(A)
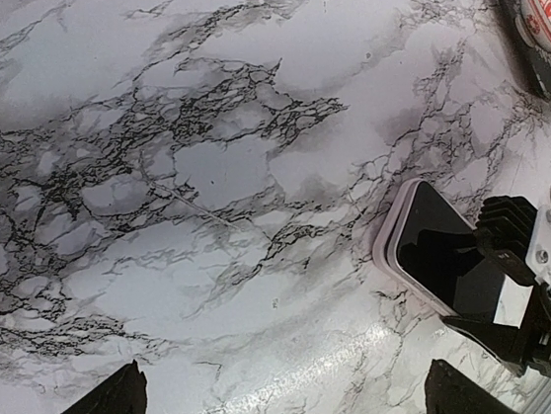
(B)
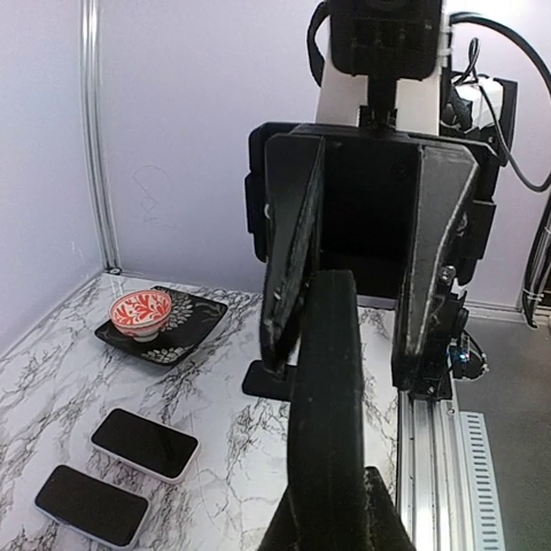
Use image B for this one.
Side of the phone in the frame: left.
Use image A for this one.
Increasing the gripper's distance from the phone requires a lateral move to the left.
